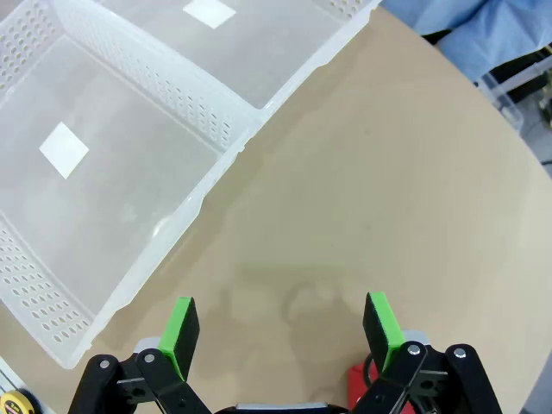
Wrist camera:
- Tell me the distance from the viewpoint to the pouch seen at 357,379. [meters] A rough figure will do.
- I'd estimate 0.24 m.
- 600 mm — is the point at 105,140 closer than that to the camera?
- yes
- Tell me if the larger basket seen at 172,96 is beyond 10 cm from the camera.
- yes
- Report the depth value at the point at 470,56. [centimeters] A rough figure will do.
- Somewhere near 37 cm.
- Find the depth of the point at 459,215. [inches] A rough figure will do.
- Somewhere near 12 in.
